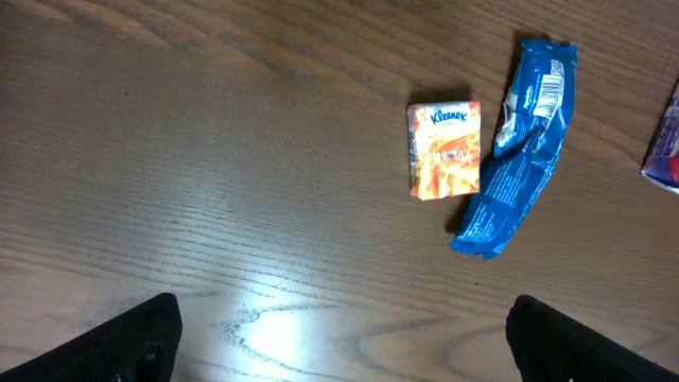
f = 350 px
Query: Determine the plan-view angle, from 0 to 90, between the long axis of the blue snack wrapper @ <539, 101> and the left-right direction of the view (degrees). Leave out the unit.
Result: 74
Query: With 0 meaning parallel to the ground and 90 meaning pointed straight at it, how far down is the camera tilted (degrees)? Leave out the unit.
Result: 74
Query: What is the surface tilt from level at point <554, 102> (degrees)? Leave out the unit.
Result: 15
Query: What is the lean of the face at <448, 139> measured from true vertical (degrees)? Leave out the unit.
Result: 87
